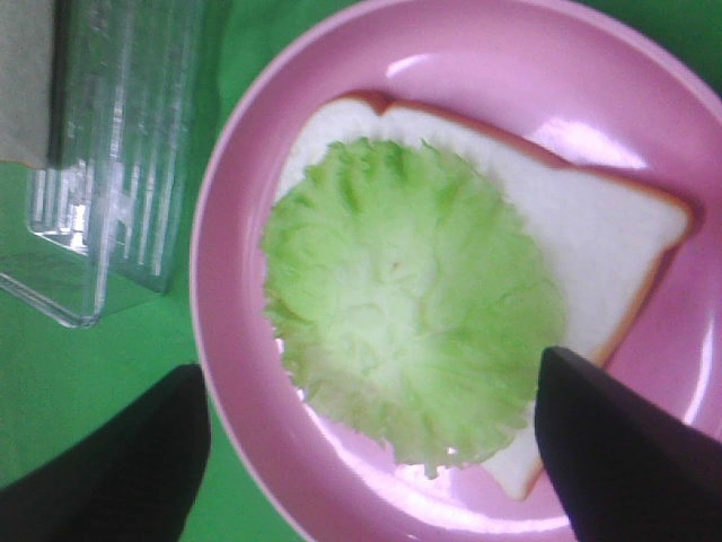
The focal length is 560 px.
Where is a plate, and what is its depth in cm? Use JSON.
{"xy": [553, 72], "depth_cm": 17.4}
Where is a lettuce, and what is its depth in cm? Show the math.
Position in the image: (414, 307)
Edge pixels: (286, 195), (528, 404)
Size in the image = sqrt((528 - 286)^2 + (404 - 195)^2) = 320 px
Actual size: about 11.1 cm
Distance from the camera = focal length * actual size / size in the image = 560 * 11.1 / 320 = 19.4 cm
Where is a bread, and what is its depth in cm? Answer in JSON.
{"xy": [602, 228], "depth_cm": 16.0}
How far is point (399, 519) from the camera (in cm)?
22.4
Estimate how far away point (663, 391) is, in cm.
17.9
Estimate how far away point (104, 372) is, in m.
0.32
